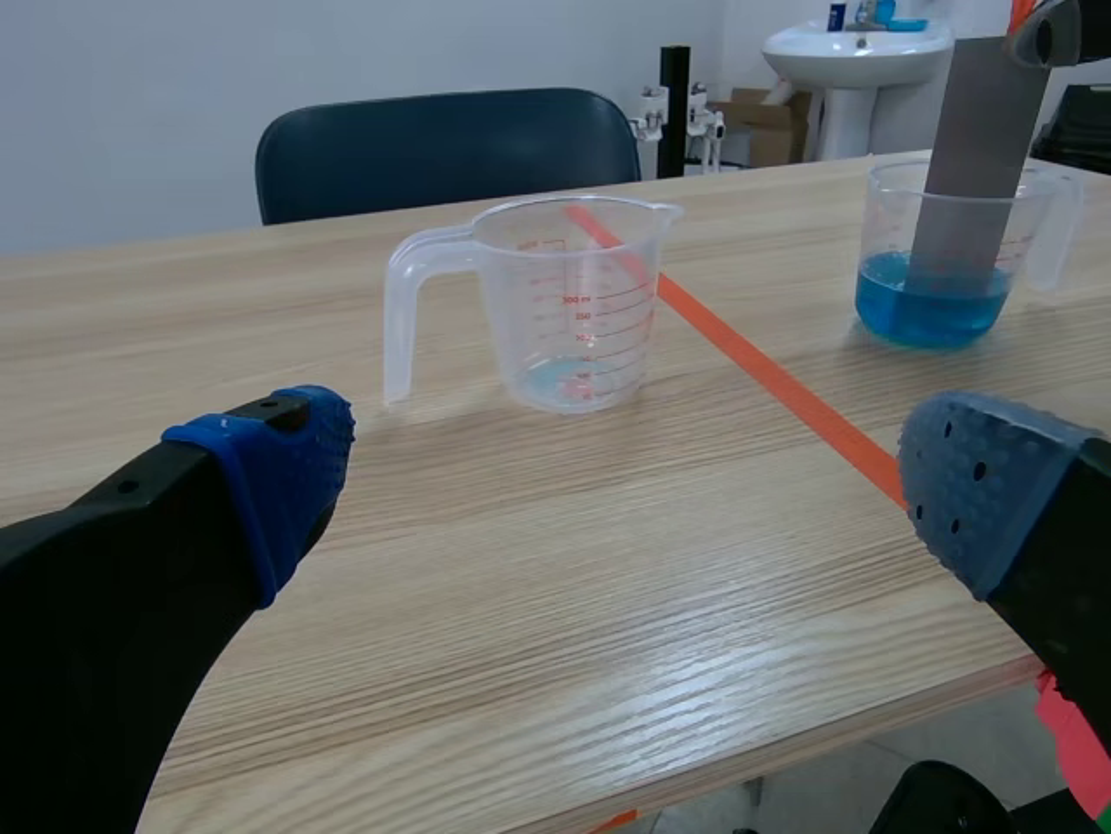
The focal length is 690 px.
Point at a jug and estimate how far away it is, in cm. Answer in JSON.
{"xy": [565, 264], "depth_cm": 27.5}
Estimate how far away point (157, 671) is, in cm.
7.4
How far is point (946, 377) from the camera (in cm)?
35.7
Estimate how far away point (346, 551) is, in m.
0.26
